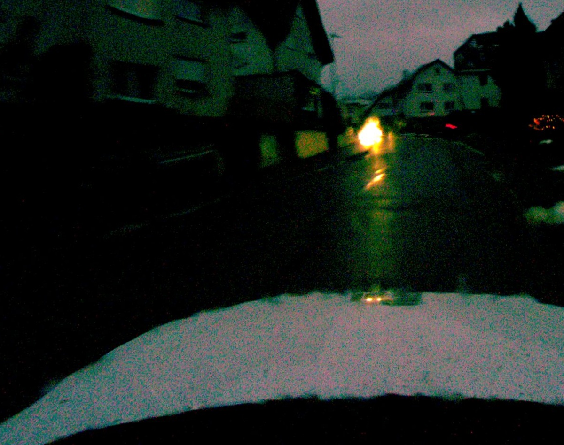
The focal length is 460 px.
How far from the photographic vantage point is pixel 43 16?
1355cm

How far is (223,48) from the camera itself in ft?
62.7

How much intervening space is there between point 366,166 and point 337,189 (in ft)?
20.7

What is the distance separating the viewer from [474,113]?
3822 cm

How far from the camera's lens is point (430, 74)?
213 feet

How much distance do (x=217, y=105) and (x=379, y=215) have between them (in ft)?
42.5

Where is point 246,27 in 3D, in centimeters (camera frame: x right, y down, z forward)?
(-251, -1238, 2917)

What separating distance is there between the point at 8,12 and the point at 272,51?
19140mm

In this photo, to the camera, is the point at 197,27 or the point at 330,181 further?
the point at 197,27

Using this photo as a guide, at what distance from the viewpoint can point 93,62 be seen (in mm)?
13161

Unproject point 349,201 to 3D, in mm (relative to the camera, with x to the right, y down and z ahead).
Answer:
(1356, -387, 9342)

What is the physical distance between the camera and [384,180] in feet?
40.1

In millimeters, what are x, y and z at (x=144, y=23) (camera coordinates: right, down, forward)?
(-4262, -5991, 14258)

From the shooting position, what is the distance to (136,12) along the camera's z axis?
1399cm

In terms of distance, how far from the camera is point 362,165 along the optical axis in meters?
17.1

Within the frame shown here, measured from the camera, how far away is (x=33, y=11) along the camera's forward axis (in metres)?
13.3

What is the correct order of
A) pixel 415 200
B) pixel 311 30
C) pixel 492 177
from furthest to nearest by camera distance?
pixel 311 30, pixel 492 177, pixel 415 200

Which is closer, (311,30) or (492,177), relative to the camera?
(492,177)

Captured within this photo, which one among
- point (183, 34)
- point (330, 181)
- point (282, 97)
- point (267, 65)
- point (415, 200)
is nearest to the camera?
point (415, 200)

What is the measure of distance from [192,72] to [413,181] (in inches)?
409

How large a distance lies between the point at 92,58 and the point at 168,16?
3.06m

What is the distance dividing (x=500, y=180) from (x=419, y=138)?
4245 cm

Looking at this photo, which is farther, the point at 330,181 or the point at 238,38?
the point at 238,38
